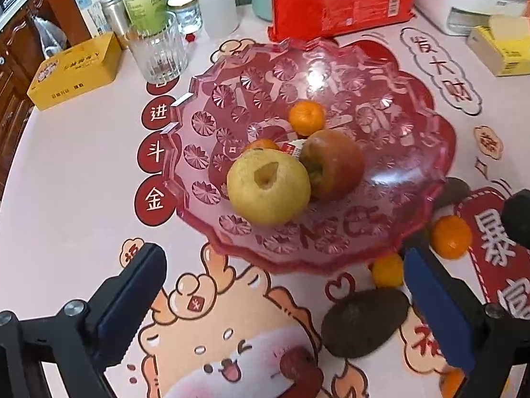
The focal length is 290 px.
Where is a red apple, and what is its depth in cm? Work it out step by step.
Position in the image: (332, 158)
Endpoints: (321, 130), (344, 195)
Size in the image = sqrt((344 - 321)^2 + (195 - 130)^2) = 69 px
Actual size ≈ 6.3 cm
Distance = focal length * actual size / size in the image = 290 * 6.3 / 69 = 26.5 cm
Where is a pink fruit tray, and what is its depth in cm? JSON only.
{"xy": [241, 100], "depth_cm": 34.0}
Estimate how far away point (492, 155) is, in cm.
32.5
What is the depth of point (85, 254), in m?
0.27
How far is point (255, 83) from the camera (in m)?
0.34
